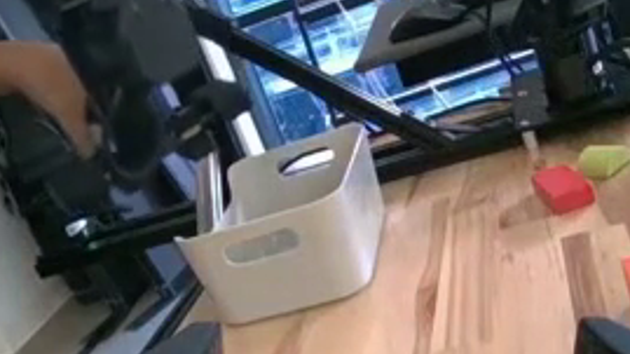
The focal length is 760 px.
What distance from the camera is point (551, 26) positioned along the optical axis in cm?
68.9

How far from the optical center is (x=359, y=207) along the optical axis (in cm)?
59.6

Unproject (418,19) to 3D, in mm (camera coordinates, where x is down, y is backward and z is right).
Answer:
(-239, -1179, 159)

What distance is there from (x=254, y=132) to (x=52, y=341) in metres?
2.335

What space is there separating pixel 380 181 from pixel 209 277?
267 mm

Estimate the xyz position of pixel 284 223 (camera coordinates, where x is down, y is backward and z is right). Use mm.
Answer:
(34, -544, -21)

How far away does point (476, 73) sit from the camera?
3.673 feet

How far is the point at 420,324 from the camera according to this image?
49.4cm

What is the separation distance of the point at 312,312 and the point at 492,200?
0.616ft

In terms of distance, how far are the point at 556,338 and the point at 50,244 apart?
667 millimetres

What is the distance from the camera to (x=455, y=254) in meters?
0.569

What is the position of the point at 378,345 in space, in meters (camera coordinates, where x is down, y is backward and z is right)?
(0.109, -0.487, 0.041)

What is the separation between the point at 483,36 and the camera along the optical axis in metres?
1.090

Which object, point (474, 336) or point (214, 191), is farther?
point (214, 191)

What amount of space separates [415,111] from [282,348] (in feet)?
1.201

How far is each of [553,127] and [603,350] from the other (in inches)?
26.26

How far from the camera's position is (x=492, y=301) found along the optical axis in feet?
1.594

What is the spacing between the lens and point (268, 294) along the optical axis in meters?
0.571

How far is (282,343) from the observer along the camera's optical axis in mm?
540
